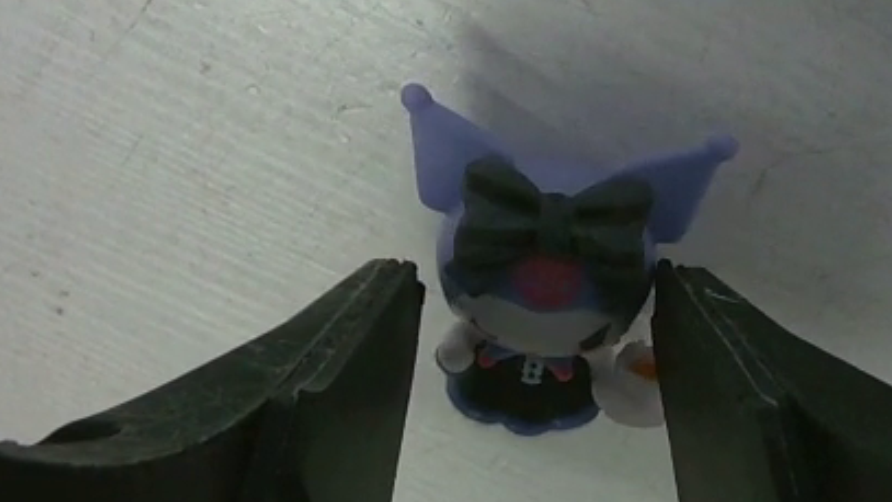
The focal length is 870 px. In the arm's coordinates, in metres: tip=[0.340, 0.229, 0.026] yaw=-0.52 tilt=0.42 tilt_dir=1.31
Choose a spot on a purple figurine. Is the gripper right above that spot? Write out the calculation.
Purple figurine: at (549, 240)
Spot straight below the gripper: (519, 235)
Error right in the image ≈ 0.007 m
Error up in the image ≈ 0.008 m
Image right, in the arm's axes = (cos(yaw), sin(yaw)) = (cos(-0.52), sin(-0.52)) = (0.868, -0.497)
Image up, in the arm's axes = (-sin(yaw), cos(yaw)) = (0.497, 0.868)
Move = error right × image right + error up × image up = 0.007 × (0.868, -0.497) + 0.008 × (0.497, 0.868) = (0.010, 0.003) m
Target = tip + move = (0.340, 0.229) + (0.010, 0.003) = (0.350, 0.232) m
Distance to move = √(0.010² + 0.003²) = 0.010 m
Lined up (within 0.02 m)? 0.010 < 0.02, so yes
